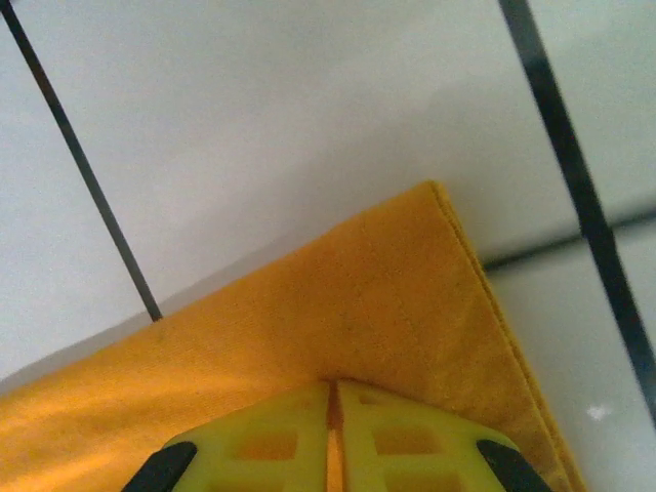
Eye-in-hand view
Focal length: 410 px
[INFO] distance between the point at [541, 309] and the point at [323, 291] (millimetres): 43
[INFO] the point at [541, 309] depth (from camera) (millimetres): 76
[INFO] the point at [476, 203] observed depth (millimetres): 75
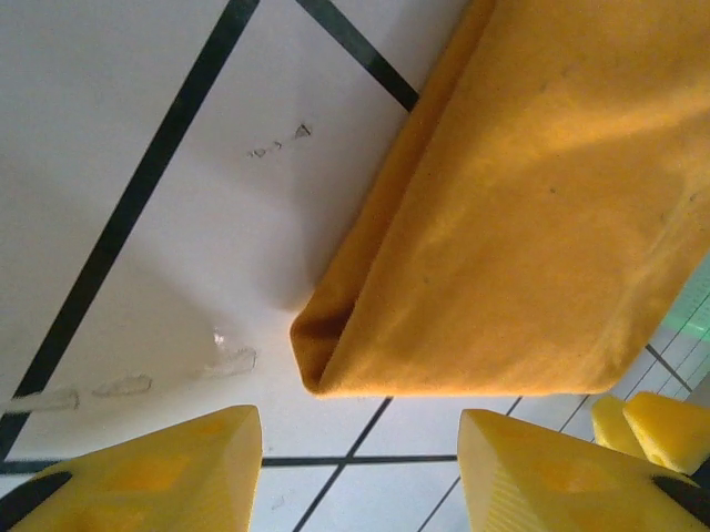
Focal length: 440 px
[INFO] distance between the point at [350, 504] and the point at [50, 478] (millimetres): 130
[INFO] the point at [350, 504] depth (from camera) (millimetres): 169
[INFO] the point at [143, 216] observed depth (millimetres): 73
